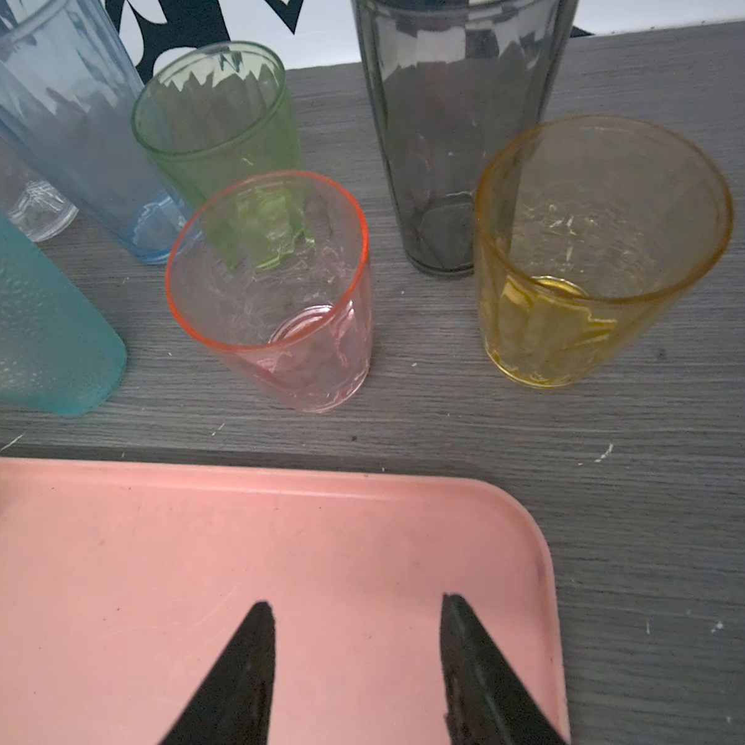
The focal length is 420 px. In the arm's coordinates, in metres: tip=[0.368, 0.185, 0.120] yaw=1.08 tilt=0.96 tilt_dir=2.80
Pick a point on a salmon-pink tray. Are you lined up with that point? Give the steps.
Salmon-pink tray: at (69, 645)
Going straight down, the gripper lands at: (405, 609)
Gap right in the picture ~ -0.164 m
Gap up in the picture ~ -0.013 m
Picture right, in the arm's axes = (cos(yaw), sin(yaw)) = (cos(1.08), sin(1.08)) = (0.471, 0.882)
Picture up, in the arm's axes = (-sin(yaw), cos(yaw)) = (-0.882, 0.471)
Move = gap right * picture right + gap up * picture up = -0.164 * (0.471, 0.882) + (-0.013) * (-0.882, 0.471) = (-0.066, -0.151) m
Goal = tip + move = (0.368, 0.185) + (-0.066, -0.151) = (0.302, 0.034) m
Length of the move = sqrt((-0.066)**2 + (-0.151)**2) = 0.165 m
Lined up (within 0.02 m)? 0.165 >= 0.02, so no
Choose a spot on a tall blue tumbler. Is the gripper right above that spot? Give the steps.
Tall blue tumbler: at (31, 60)
Going straight down, the gripper lands at: (405, 609)
Gap right in the picture ~ -0.136 m
Gap up in the picture ~ 0.201 m
Picture right, in the arm's axes = (cos(yaw), sin(yaw)) = (cos(1.08), sin(1.08)) = (0.471, 0.882)
Picture up, in the arm's axes = (-sin(yaw), cos(yaw)) = (-0.882, 0.471)
Move = gap right * picture right + gap up * picture up = -0.136 * (0.471, 0.882) + 0.201 * (-0.882, 0.471) = (-0.241, -0.025) m
Goal = tip + move = (0.368, 0.185) + (-0.241, -0.025) = (0.127, 0.160) m
Length of the move = sqrt((-0.241)**2 + (-0.025)**2) = 0.242 m
Lined up (within 0.02 m)? 0.242 >= 0.02, so no
